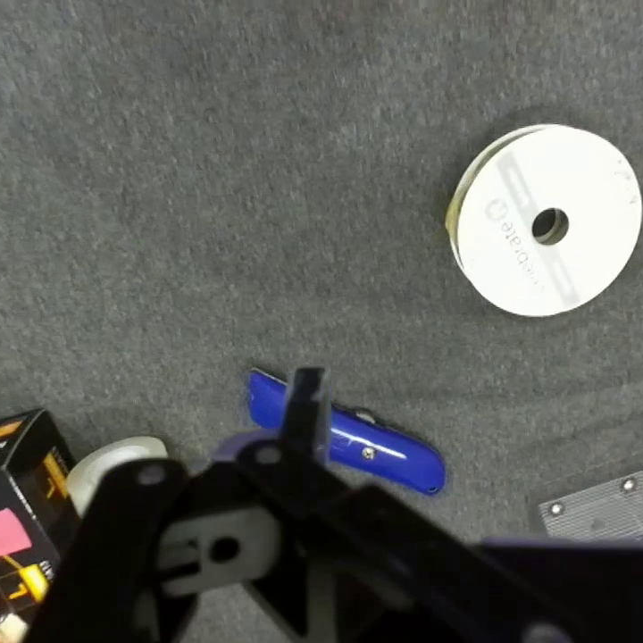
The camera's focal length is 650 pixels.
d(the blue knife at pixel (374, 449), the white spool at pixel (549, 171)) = 19.0 centimetres.
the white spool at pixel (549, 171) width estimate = 10.1 centimetres.
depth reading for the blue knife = 39.8 centimetres.
